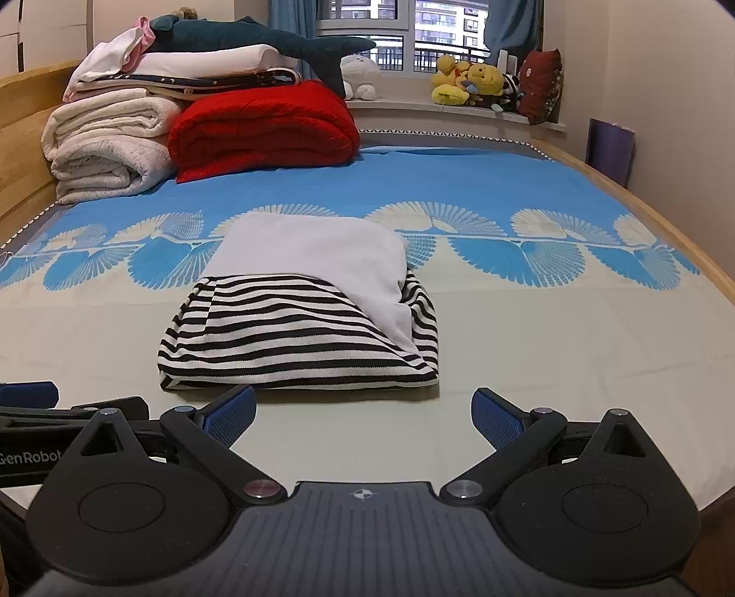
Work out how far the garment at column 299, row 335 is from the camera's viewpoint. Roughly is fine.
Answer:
Roughly 32 centimeters.
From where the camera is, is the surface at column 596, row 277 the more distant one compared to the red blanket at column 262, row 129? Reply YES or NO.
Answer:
NO
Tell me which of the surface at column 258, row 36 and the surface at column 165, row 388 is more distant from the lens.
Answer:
The surface at column 258, row 36 is farther.
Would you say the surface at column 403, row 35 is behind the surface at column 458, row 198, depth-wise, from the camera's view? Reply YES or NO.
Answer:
YES
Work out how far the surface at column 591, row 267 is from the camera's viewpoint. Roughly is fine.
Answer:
Approximately 53 centimeters.
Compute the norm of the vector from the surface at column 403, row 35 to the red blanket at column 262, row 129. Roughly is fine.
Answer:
roughly 160 centimeters
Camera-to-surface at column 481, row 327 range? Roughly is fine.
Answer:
I'd estimate 41 centimeters.
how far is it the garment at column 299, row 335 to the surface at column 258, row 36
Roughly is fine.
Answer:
I'd say 111 centimeters.
